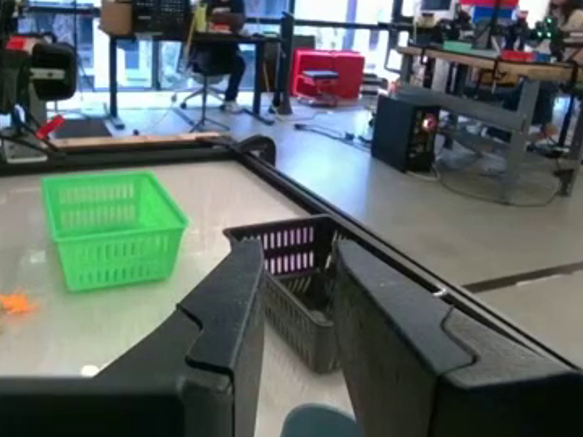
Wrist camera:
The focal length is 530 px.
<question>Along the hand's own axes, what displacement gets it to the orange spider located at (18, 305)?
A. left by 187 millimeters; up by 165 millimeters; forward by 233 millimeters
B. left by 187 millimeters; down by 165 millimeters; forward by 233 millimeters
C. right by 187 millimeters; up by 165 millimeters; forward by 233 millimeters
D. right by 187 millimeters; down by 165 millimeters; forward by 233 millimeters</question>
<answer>B.</answer>
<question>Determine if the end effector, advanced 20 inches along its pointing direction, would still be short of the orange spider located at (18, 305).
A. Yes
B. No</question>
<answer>B.</answer>
